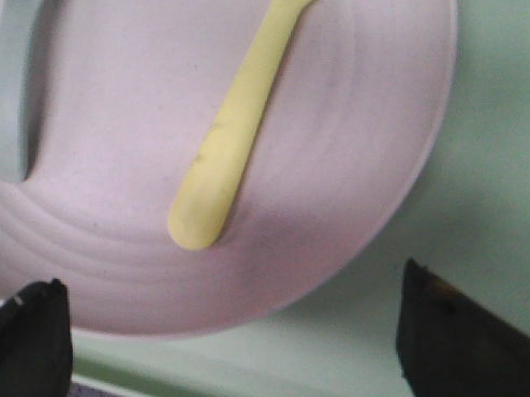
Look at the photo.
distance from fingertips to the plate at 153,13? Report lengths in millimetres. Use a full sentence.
The plate at 153,13 lies roughly 145 mm from the fingertips.
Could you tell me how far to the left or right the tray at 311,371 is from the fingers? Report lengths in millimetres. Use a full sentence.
Lining my fingers up with the tray at 311,371 takes a sideways move of 33 mm right.
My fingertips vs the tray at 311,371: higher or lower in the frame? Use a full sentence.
In the frame, the fingertips appear higher than the tray at 311,371.
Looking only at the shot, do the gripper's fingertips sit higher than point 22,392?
Yes.
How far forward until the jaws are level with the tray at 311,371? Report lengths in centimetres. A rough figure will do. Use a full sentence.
The remaining forward travel before the fingers are even with the tray at 311,371 is 8 cm.
